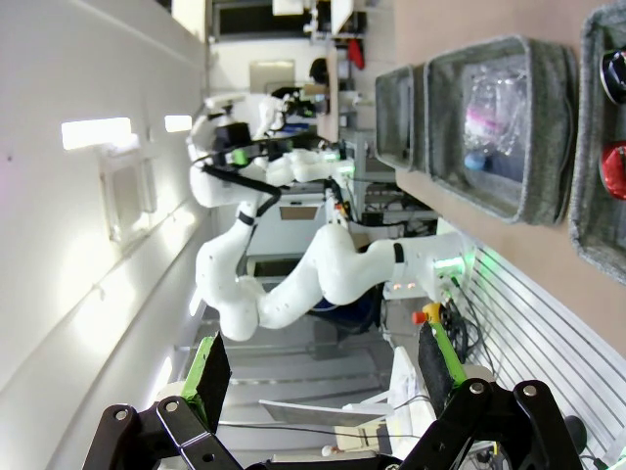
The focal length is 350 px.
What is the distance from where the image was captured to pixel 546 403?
78mm

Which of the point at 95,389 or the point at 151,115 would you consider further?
the point at 151,115

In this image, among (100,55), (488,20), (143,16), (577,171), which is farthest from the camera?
(143,16)

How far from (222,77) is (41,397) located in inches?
183.90

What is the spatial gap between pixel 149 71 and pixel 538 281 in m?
3.570

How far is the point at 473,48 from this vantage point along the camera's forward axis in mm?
404

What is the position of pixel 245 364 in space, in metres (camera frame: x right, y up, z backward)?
(-0.719, -1.363, -3.838)

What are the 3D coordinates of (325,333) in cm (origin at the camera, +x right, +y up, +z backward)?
(17.7, -106.5, -415.3)

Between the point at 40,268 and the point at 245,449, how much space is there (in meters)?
2.163

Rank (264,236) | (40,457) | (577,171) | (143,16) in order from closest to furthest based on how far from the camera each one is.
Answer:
1. (577,171)
2. (40,457)
3. (143,16)
4. (264,236)

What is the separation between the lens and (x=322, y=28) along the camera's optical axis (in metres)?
3.796

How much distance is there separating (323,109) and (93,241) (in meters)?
1.855

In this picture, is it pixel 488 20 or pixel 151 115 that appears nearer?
pixel 488 20

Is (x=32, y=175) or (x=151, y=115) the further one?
(x=151, y=115)

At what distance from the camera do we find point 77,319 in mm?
1928

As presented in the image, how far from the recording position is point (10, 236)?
1.370m

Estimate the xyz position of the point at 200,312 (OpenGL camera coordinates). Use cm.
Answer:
(-134.7, -85.3, -420.9)

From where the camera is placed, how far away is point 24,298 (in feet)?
4.784

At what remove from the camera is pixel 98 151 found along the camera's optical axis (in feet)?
7.300

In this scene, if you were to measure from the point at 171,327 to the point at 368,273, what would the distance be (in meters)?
3.062

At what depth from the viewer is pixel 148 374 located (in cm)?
279.4

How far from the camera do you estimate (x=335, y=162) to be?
7.368ft

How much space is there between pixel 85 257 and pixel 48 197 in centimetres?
52.9
